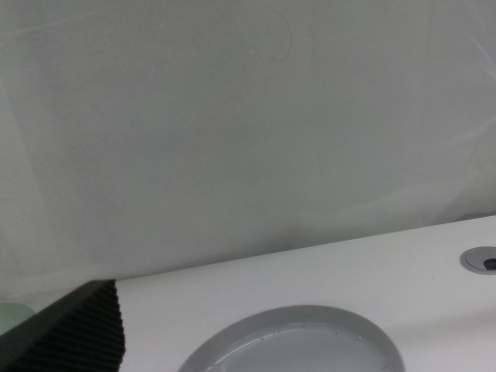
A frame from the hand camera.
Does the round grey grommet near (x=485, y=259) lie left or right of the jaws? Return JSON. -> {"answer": "right"}
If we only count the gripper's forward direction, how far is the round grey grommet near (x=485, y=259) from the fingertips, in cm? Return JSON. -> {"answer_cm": 35.7}
